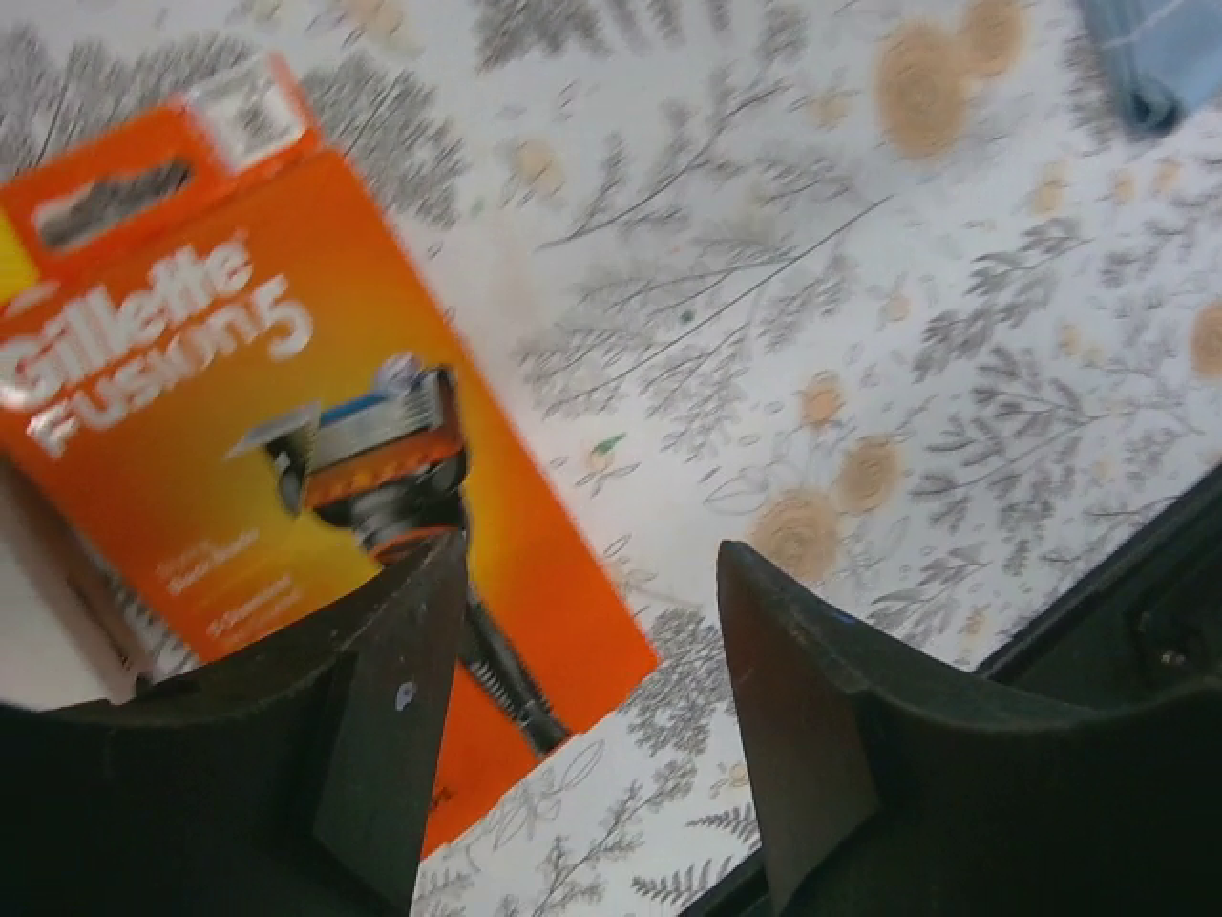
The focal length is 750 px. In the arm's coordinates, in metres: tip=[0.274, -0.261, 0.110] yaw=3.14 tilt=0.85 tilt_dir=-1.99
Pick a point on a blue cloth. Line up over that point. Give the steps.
Blue cloth: pixel (1159, 46)
Going straight down, the gripper lands at: (494, 504)
Gap right in the image ≈ 0.281 m
Gap up in the image ≈ 0.167 m
Image right, in the arm's axes = (cos(yaw), sin(yaw)) = (cos(3.14), sin(3.14)) = (-1.000, 0.002)
Image up, in the arm's axes = (-sin(yaw), cos(yaw)) = (-0.002, -1.000)
Move = gap right × image right + gap up × image up = 0.281 × (-1.000, 0.002) + 0.167 × (-0.002, -1.000) = (-0.281, -0.166) m
Target = tip + move = (0.274, -0.261) + (-0.281, -0.166) = (-0.007, -0.427) m
Distance to move = √((-0.281)² + (-0.166)²) = 0.326 m
Lined up already (within 0.02 m)? 0.326 ≥ 0.02, so no
